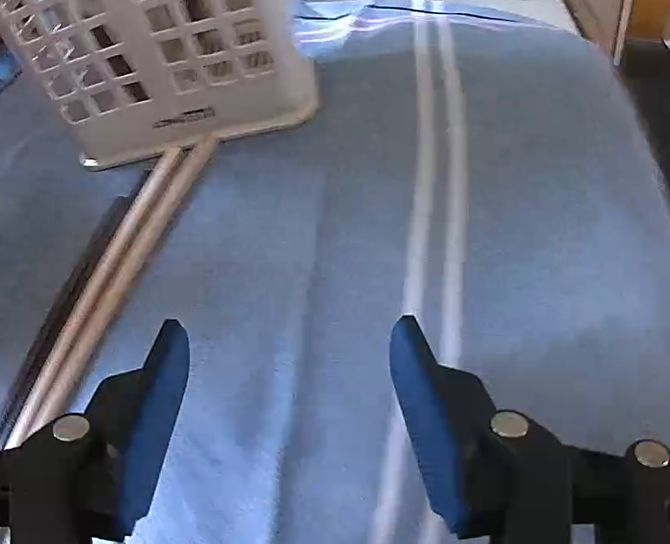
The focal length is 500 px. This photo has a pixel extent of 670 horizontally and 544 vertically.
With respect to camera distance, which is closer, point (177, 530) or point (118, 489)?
point (118, 489)

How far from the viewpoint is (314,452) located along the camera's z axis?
5.76 inches

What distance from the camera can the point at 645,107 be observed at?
31.90 inches

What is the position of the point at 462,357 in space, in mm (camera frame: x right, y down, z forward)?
(41, 28, 156)

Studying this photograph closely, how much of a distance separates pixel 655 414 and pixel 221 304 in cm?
15.2

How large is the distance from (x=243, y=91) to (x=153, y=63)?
44mm

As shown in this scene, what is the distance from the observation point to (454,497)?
0.072 m

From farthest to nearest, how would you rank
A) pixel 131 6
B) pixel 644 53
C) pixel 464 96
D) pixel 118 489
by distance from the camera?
pixel 644 53
pixel 464 96
pixel 131 6
pixel 118 489

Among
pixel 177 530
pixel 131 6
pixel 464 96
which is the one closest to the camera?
pixel 177 530

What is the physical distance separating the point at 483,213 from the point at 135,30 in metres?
0.164

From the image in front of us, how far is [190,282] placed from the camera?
19.0 cm

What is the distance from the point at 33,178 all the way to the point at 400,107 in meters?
0.206

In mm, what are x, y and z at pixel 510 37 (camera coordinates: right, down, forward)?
(99, -125, 241)

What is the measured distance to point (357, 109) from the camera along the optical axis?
23.0 cm

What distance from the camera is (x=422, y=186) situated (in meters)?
0.196

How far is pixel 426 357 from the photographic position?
0.104 metres

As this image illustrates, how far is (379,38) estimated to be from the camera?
0.852 ft

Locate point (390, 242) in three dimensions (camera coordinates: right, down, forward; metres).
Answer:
(0.021, -0.011, 0.185)

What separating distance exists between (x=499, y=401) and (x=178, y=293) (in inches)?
4.85

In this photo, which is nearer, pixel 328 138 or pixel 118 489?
pixel 118 489

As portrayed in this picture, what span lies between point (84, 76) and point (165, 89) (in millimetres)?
41

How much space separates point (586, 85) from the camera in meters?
0.206
